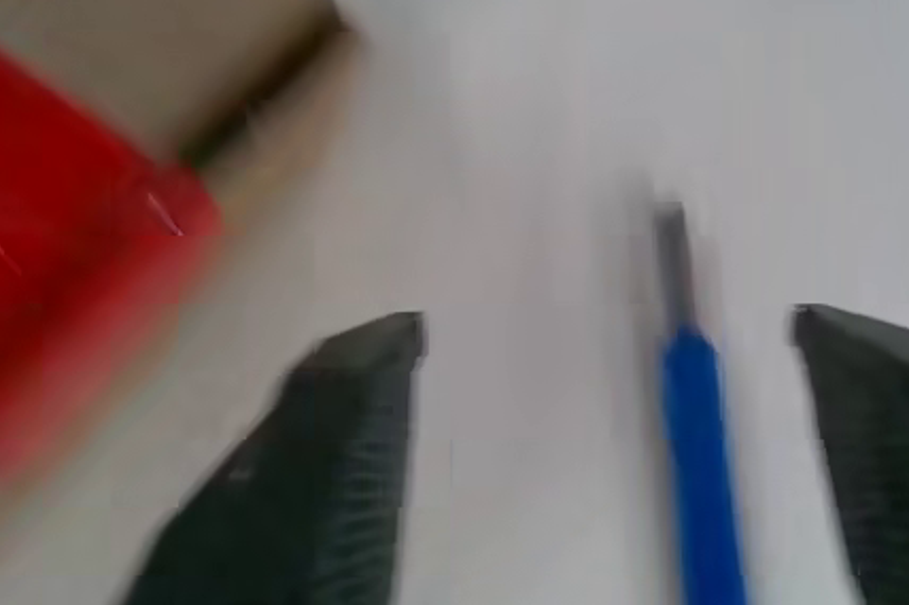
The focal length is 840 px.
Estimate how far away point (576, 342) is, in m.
0.171
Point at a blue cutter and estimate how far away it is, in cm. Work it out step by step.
Position in the image: (704, 493)
Edges: (675, 494), (732, 488)
Size in the image = √((732 - 675)² + (494 - 488)²) = 57 px
Real size ≈ 1.1 cm
Distance from the camera = focal length × real size / size in the image = 840 × 1.1 / 57 = 16.2 cm
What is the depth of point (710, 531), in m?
0.157
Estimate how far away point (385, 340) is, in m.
0.088
